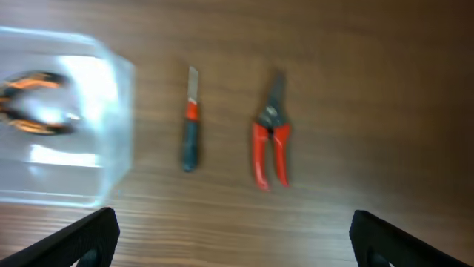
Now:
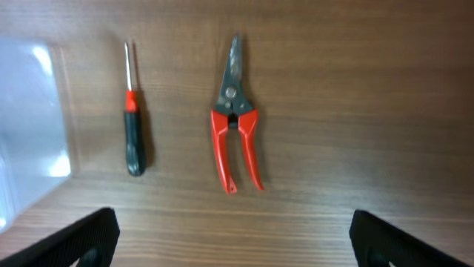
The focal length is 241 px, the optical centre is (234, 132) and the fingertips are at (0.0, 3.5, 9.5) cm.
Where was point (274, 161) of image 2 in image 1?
[297, 165]
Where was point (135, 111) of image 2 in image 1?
[195, 119]
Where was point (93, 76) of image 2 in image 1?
[159, 89]
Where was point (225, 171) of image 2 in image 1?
[261, 171]
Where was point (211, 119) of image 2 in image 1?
[253, 130]
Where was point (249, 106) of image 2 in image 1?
[283, 122]
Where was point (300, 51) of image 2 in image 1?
[322, 85]
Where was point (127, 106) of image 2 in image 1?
[188, 115]
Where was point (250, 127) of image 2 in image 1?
[284, 138]
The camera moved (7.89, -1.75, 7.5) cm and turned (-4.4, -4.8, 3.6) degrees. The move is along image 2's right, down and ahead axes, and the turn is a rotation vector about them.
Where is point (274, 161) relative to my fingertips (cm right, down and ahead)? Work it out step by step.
In image 1: (297, 165)
Lens distortion: small
Without the rotation = (297, 165) rotated by (4.4, 4.8, -3.6) degrees = (320, 142)
Shift in x = 320 − 274 = 46 px
Pixels from centre = 320 − 234 = 86 px
Depth = (focal length × move right − pixels from centre × move ahead) ÷ shift = (241 × 7.89 − 86 × 7.5) ÷ 46 = (1901.49 − 645) ÷ 46 = 1256.49 ÷ 46 = 27.3 cm
Right of the camera = (x − centre x) × depth ÷ focal length = (274 − 234) × 27.3 ÷ 241 = 4.5 cm
Down from the camera = (y − centre y) × depth ÷ focal length = (161 − 132) × 27.3 ÷ 241 = 3.3 cm
Offset = (right, down, depth) − fingertips = (4.5, 3.3, 27.3) − (0.0, 3.5, 9.5) = (4.5, -0.2, 17.8) cm
Between the fingers? no
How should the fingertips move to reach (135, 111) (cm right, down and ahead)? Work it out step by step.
In image 1: (195, 119)
Lens distortion: small
Without the rotation = (195, 119) rotated by (4.4, 4.8, -3.6) degrees = (214, 102)
Shift in x = 214 − 135 = 79 px
Pixels from centre = 214 − 234 = -20 px
Depth = (focal length × move right − pixels from centre × move ahead) ÷ shift = (241 × 7.89 − (-20) × 7.5) ÷ 79 = (1901.49 − (-150)) ÷ 79 = 2051.49 ÷ 79 = 26.0 cm
Right of the camera = (x − centre x) × depth ÷ focal length = (135 − 234) × 26.0 ÷ 241 = -10.7 cm
Down from the camera = (y − centre y) × depth ÷ focal length = (111 − 132) × 26.0 ÷ 241 = -2.3 cm
Offset = (right, down, depth) − fingertips = (-10.7, -2.3, 26.0) − (0.0, 3.5, 9.5) = (-10.7, -5.8, 16.5) cm
Between the fingers? no
